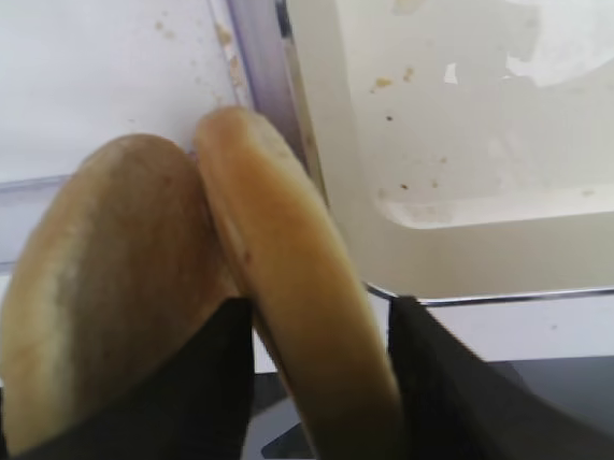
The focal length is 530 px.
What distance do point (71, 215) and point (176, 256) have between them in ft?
0.116

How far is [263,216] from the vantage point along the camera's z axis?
0.283ft

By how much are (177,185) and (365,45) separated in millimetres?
60

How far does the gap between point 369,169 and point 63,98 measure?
0.091m

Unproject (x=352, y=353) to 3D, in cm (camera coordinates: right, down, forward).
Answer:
(0.7, 1.9, 8.4)

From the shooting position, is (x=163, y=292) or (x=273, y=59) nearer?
(x=163, y=292)

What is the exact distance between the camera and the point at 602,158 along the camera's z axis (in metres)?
0.149

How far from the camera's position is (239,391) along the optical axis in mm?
105

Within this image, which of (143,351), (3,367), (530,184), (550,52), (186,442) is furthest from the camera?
(530,184)

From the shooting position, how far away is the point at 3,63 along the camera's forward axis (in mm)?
150

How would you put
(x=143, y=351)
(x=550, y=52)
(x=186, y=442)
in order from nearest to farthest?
(x=186, y=442) < (x=143, y=351) < (x=550, y=52)

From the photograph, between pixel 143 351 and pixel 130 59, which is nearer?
pixel 143 351

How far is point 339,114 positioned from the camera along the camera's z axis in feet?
0.483

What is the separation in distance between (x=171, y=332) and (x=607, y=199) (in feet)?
0.425

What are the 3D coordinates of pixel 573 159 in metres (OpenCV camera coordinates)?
(0.076, -0.020, 0.150)

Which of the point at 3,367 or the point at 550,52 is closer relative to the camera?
the point at 3,367

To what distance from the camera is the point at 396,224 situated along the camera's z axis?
0.551 feet

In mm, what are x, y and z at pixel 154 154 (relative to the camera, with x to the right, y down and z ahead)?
(-36, -18, 125)

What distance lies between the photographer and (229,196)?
0.091 metres

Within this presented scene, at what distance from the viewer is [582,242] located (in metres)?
0.157

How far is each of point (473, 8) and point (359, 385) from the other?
9.6 centimetres

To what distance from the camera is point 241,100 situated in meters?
0.150

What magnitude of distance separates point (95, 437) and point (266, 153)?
0.163 ft
